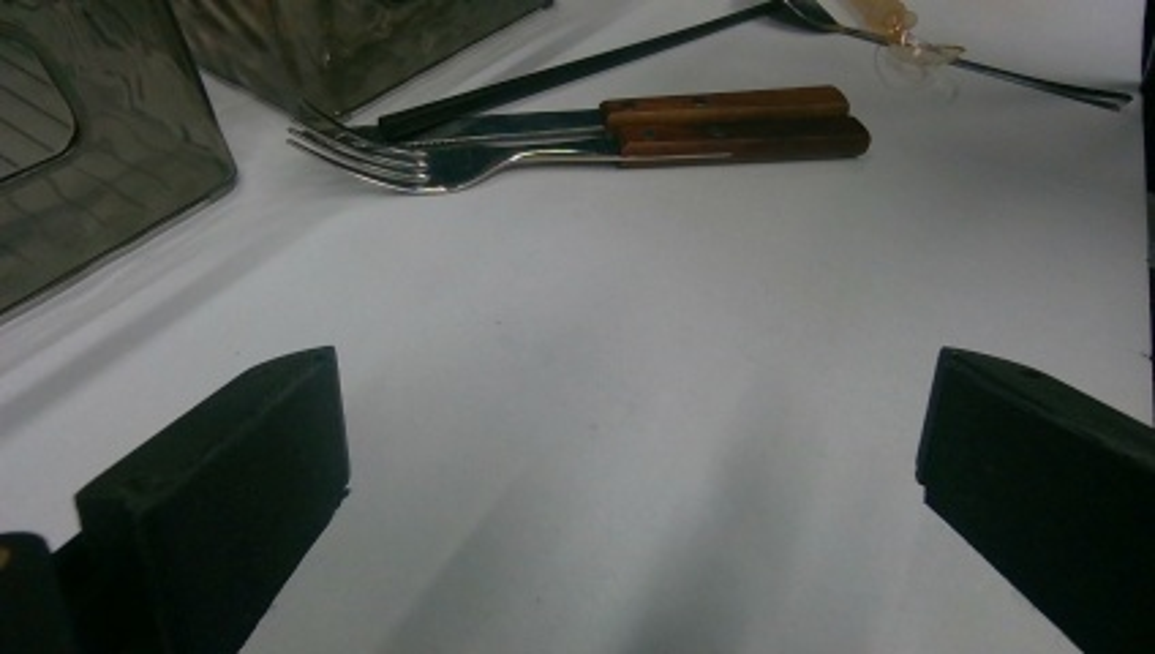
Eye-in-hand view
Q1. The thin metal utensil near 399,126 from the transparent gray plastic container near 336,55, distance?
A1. 2.9 centimeters

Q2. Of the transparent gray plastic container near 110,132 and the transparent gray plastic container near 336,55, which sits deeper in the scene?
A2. The transparent gray plastic container near 336,55

